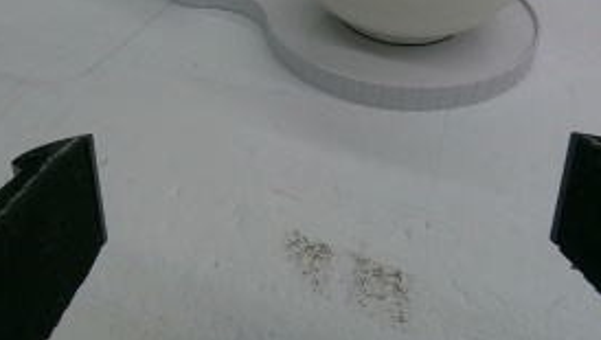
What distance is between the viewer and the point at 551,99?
26.1 centimetres

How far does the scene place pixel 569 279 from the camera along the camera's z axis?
0.187 m

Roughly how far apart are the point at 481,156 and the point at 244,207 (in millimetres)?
114

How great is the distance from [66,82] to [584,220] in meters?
0.264

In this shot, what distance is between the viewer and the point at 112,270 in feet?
0.608

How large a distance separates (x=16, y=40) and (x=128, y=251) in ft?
0.644

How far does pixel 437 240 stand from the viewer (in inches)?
7.79

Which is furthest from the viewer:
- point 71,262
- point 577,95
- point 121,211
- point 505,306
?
point 577,95

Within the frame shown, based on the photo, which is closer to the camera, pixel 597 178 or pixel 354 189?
pixel 597 178

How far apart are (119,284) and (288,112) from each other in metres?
0.119

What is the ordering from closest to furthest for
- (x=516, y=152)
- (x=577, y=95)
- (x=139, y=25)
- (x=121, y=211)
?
(x=121, y=211), (x=516, y=152), (x=577, y=95), (x=139, y=25)

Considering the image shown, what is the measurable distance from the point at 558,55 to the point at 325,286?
0.695ft

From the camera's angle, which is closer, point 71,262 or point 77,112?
point 71,262

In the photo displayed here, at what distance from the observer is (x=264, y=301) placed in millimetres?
178

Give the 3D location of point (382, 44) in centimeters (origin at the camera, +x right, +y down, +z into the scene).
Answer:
(4.7, -7.1, 27.0)

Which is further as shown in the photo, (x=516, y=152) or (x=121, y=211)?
(x=516, y=152)

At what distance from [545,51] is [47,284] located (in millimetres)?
303

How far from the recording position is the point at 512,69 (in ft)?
0.847

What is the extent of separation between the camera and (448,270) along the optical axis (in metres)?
0.189

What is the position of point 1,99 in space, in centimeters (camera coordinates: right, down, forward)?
(-16.8, -3.9, 25.6)

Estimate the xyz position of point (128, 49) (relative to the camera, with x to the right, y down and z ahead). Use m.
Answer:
(-0.109, -0.076, 0.291)

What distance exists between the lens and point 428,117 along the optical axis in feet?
0.817

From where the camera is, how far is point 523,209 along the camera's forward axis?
20.9cm
